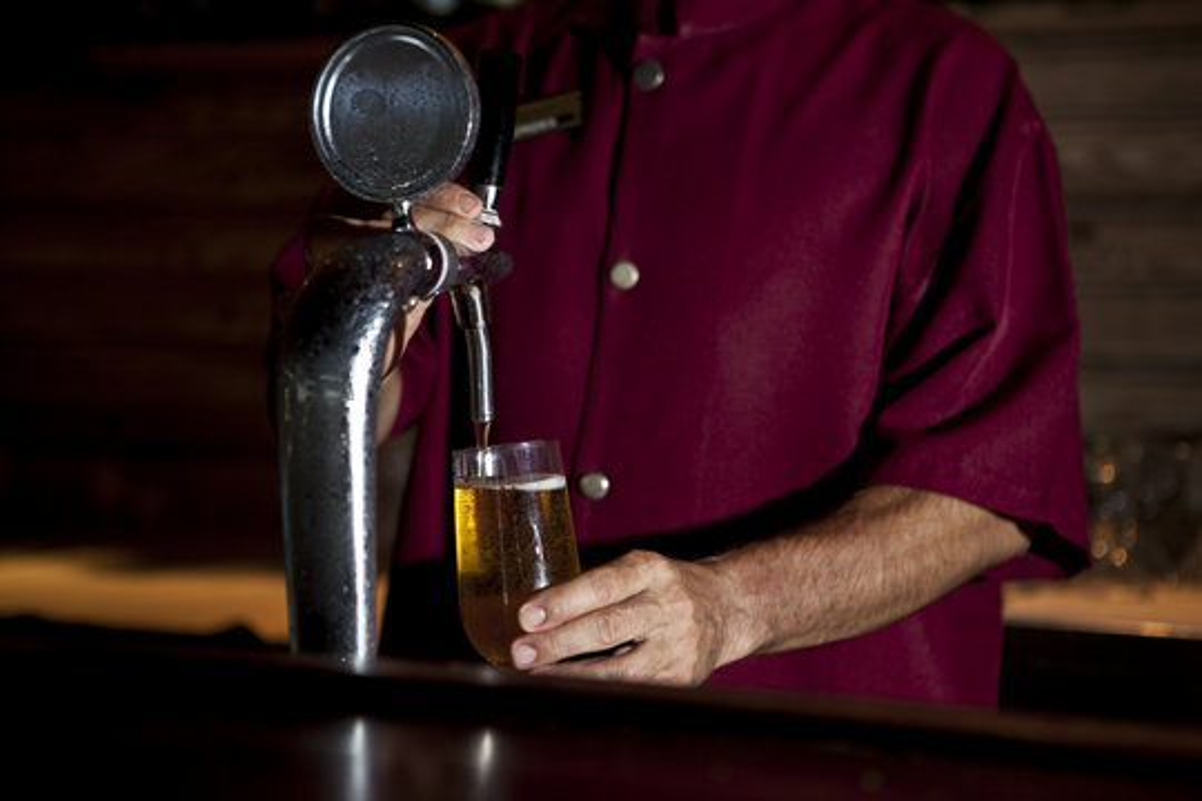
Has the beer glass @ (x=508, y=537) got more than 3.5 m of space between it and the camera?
No

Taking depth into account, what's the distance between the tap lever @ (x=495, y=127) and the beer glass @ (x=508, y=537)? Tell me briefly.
About 0.27 m apart.

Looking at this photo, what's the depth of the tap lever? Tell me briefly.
That's 1.48 m.

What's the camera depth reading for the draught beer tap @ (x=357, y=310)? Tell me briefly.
1.22 m, roughly.

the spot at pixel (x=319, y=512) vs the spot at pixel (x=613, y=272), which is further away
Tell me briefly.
The spot at pixel (x=613, y=272) is deeper.

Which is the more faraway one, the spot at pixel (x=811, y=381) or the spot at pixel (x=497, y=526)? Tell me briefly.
That's the spot at pixel (x=811, y=381).

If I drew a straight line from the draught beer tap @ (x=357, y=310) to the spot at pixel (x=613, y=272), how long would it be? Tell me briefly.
Somewhere around 0.65 m.

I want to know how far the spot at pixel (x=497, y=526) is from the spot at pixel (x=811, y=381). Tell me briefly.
My estimate is 0.42 m.

